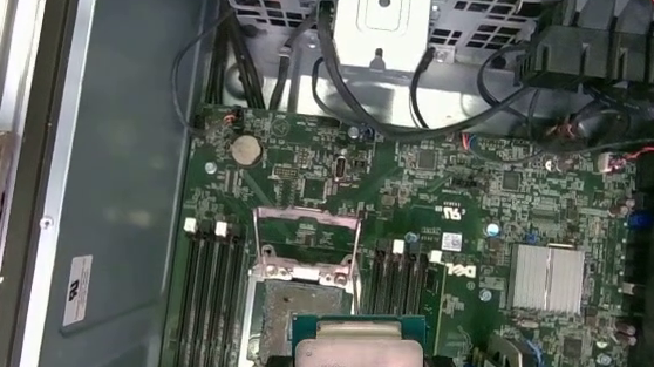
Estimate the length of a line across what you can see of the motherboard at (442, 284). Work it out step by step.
Real size: about 30.4 cm
Edge pixels: (173, 259), (625, 301)
Size in the image = sqrt((625 - 173)^2 + (301 - 259)^2) = 454 px
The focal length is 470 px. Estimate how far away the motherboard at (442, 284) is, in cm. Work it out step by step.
Distance = focal length * real size / size in the image = 470 * 30.4 / 454 = 31.5 cm
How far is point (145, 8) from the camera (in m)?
0.231
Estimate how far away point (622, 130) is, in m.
0.307
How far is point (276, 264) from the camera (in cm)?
30.4
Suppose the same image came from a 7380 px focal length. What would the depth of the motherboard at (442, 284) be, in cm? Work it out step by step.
Distance = focal length * real size / size in the image = 7380 * 30.4 / 454 = 494.2 cm
